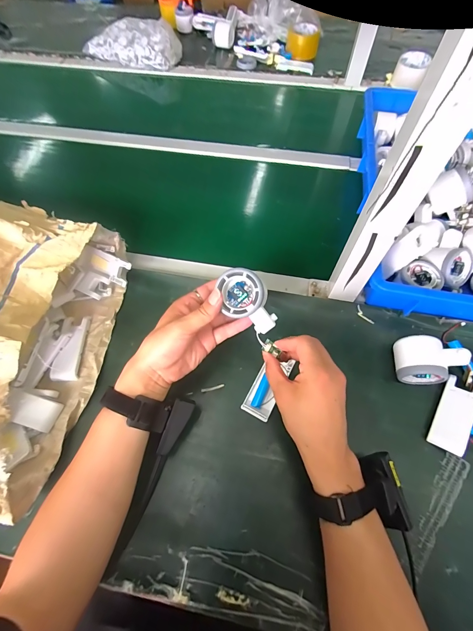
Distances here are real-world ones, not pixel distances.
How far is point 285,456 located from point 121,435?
0.201m

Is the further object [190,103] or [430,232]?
[190,103]

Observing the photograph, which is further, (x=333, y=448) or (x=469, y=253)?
(x=469, y=253)

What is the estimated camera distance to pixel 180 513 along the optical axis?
0.347 meters

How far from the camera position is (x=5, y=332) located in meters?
0.350

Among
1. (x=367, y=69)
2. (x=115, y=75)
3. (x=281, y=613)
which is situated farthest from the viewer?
(x=115, y=75)

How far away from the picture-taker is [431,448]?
37.4 cm

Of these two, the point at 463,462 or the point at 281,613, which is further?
the point at 463,462

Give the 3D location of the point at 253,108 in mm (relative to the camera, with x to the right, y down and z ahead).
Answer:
(49, -580, 809)

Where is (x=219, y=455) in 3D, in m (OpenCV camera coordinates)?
(-0.022, 0.181, 0.374)

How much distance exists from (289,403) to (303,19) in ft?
3.996

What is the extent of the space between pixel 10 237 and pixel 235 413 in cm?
36.9

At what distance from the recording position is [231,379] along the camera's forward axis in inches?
16.39

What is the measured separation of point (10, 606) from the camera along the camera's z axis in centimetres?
25.7

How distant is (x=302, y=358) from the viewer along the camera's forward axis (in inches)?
12.39

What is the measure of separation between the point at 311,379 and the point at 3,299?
0.401 meters

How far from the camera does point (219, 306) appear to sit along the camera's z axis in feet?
1.058

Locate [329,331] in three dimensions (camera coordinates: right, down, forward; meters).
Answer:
(0.142, 0.025, 0.445)

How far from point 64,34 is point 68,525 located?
153.6 cm

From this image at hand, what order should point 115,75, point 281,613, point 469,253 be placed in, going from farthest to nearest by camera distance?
point 115,75, point 469,253, point 281,613

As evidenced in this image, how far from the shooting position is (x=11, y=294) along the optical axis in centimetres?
38.3

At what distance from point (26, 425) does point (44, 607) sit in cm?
19.8

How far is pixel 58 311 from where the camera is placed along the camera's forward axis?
466mm
